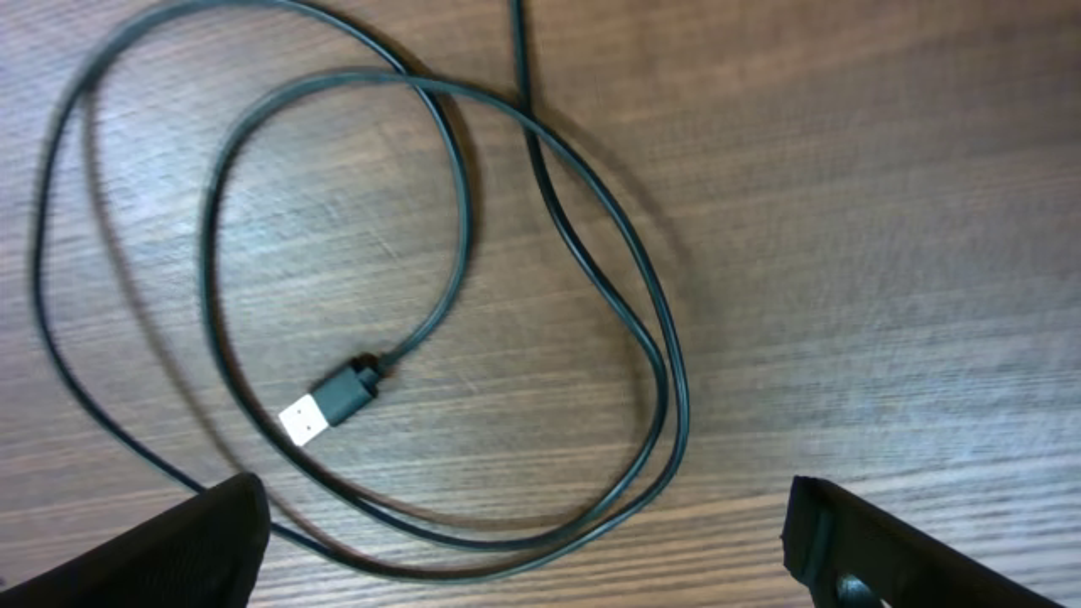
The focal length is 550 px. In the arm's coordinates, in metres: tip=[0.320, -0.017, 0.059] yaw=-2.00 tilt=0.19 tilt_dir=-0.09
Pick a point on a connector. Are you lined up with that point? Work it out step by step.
Connector: at (347, 390)
Spot straight below the gripper: (551, 359)
Error right in the picture ≈ -0.061 m
Error up in the picture ≈ -0.010 m
Picture right, in the arm's axes = (cos(yaw), sin(yaw)) = (cos(-2.00), sin(-2.00)) = (-0.416, -0.909)
Picture up, in the arm's axes = (-sin(yaw), cos(yaw)) = (0.909, -0.416)
Move = error right * picture right + error up * picture up = -0.061 * (-0.416, -0.909) + (-0.010) * (0.909, -0.416) = (0.016, 0.060) m
Target = tip + move = (0.320, -0.017) + (0.016, 0.060) = (0.336, 0.043) m
Distance to move = sqrt(0.016^2 + 0.060^2) = 0.062 m
Lined up (within 0.02 m)? 0.062 >= 0.02, so no
